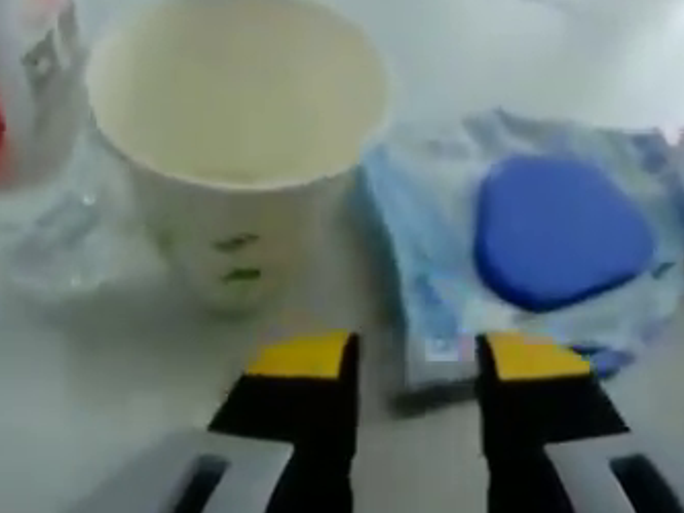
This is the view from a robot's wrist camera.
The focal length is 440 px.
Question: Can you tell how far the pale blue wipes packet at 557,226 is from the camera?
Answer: about 6.9 inches

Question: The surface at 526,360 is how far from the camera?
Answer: about 3.8 inches

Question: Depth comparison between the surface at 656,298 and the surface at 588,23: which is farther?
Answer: the surface at 588,23

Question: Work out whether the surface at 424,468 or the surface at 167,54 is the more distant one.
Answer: the surface at 424,468

